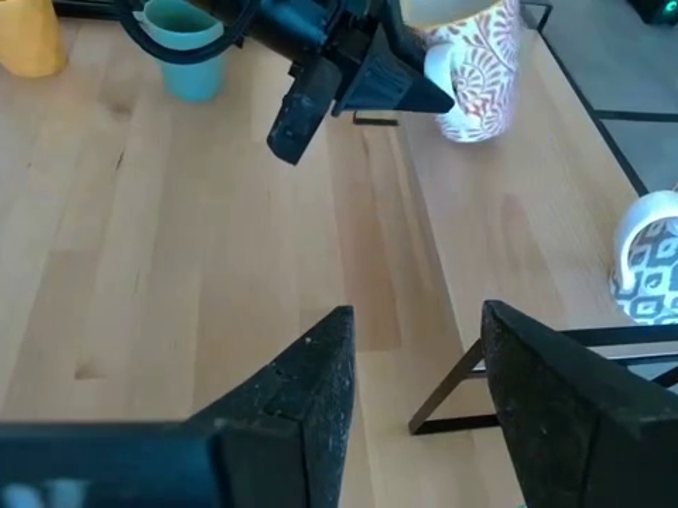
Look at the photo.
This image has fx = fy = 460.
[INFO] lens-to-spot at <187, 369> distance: 40.0 centimeters
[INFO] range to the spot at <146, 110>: 58.2 centimeters
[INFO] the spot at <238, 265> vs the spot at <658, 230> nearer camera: the spot at <658, 230>
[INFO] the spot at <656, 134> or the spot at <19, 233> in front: the spot at <19, 233>
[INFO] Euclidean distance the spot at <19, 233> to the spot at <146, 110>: 21.0 centimeters
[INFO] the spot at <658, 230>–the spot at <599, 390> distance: 25.1 centimeters
